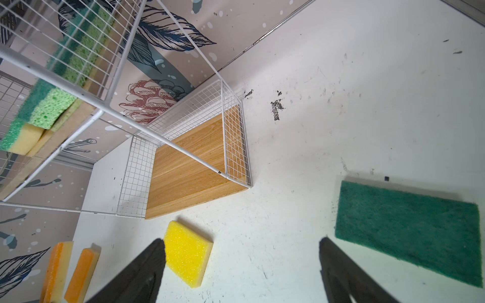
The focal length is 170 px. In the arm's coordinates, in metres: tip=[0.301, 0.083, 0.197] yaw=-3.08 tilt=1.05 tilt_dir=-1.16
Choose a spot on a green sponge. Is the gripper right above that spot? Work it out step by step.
Green sponge: pixel (409, 233)
Where the gripper would land: (307, 245)
Error right in the picture ≈ 0.109 m
Error up in the picture ≈ 0.009 m
Picture right, in the arm's axes = (cos(yaw), sin(yaw)) = (cos(-3.08), sin(-3.08)) = (-0.998, -0.062)
Picture up, in the arm's axes = (-sin(yaw), cos(yaw)) = (0.062, -0.998)
Move = error right × picture right + error up × picture up = 0.109 × (-0.998, -0.062) + 0.009 × (0.062, -0.998) = (-0.108, -0.016) m
New position = tip + move = (0.301, 0.083) + (-0.108, -0.016) = (0.193, 0.067) m
Distance to move = √((-0.108)² + (-0.016)²) = 0.109 m
Lined up (within 0.02 m)? 0.109 ≥ 0.02, so no
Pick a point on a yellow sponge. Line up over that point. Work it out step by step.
Yellow sponge: pixel (187, 253)
Where the gripper would land: (307, 245)
Error right in the picture ≈ -0.211 m
Error up in the picture ≈ -0.011 m
Picture right, in the arm's axes = (cos(yaw), sin(yaw)) = (cos(-3.08), sin(-3.08)) = (-0.998, -0.062)
Picture up, in the arm's axes = (-sin(yaw), cos(yaw)) = (0.062, -0.998)
Move = error right × picture right + error up × picture up = -0.211 × (-0.998, -0.062) + (-0.011) × (0.062, -0.998) = (0.210, 0.024) m
New position = tip + move = (0.301, 0.083) + (0.210, 0.024) = (0.511, 0.107) m
Distance to move = √(0.210² + 0.024²) = 0.211 m
Lined up before moving (within 0.02 m)? 0.211 ≥ 0.02, so no
